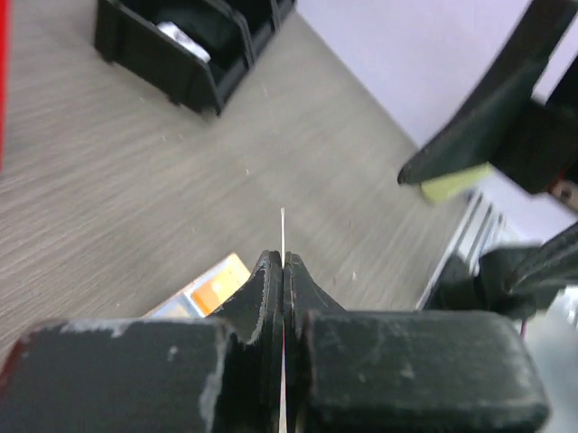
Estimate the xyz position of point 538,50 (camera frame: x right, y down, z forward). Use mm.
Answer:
(125, -85, 176)

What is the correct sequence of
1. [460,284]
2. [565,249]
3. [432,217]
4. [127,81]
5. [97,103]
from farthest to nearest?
[432,217] → [460,284] → [127,81] → [97,103] → [565,249]

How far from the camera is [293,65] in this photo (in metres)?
0.612

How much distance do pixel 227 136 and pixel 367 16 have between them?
1.318 feet

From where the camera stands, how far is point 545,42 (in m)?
0.174

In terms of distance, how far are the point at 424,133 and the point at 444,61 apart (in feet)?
0.439

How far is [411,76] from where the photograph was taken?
66.2cm

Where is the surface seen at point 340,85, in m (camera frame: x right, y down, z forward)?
(0.093, -0.247, 0.656)

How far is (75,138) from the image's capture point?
0.364 metres

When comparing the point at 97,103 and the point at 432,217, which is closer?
the point at 97,103

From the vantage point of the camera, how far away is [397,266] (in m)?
0.511

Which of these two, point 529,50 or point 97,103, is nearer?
point 529,50

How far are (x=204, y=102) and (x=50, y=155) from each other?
177mm

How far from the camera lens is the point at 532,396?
0.097ft

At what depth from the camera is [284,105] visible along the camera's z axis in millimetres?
552

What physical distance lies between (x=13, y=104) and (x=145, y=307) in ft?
0.799

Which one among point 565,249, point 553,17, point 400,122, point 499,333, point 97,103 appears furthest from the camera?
point 400,122

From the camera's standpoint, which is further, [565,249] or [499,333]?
[565,249]

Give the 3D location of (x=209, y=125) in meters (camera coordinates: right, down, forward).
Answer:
(-0.104, -0.120, 0.459)

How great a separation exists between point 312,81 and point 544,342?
0.598 meters

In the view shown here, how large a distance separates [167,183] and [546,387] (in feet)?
2.075

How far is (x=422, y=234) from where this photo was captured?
0.573m

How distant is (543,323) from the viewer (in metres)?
0.621
